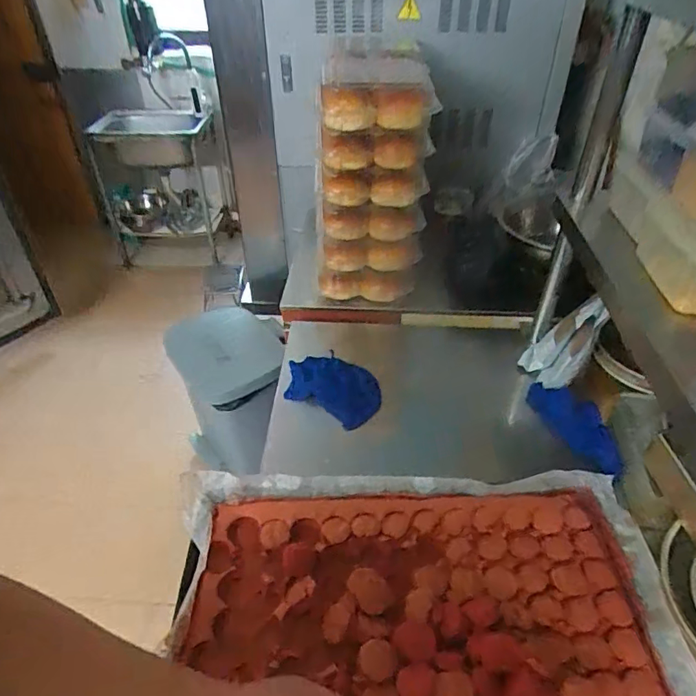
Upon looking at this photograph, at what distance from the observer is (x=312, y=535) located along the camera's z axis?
0.719m

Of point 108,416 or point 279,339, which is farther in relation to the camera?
point 108,416

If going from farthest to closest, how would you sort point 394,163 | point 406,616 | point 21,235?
point 21,235 > point 394,163 > point 406,616

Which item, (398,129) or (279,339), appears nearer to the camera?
(398,129)

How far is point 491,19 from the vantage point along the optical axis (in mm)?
1239

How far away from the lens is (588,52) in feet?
4.216

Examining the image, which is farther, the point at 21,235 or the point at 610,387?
the point at 21,235

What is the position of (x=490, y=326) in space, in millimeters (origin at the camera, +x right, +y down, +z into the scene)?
(314, -46, 1135)

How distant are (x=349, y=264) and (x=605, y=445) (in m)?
0.594

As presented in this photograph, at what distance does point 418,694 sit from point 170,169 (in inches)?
92.72

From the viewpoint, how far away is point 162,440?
6.963 ft

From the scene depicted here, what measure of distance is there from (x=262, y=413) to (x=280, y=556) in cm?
98.0

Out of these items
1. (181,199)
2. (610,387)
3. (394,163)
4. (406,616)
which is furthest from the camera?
(181,199)

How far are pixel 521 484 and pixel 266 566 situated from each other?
385 millimetres

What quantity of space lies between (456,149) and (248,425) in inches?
41.22

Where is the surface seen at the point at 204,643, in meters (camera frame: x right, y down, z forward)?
(-0.171, 0.352, 0.614)

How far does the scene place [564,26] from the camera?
1233 millimetres

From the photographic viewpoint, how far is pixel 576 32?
1245mm

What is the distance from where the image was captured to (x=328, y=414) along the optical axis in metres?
0.947

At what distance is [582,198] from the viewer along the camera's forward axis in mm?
890

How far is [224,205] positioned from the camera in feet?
8.584

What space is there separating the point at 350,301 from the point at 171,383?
3.918 ft

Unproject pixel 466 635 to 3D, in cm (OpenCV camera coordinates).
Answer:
(14.1, 34.1, 61.1)
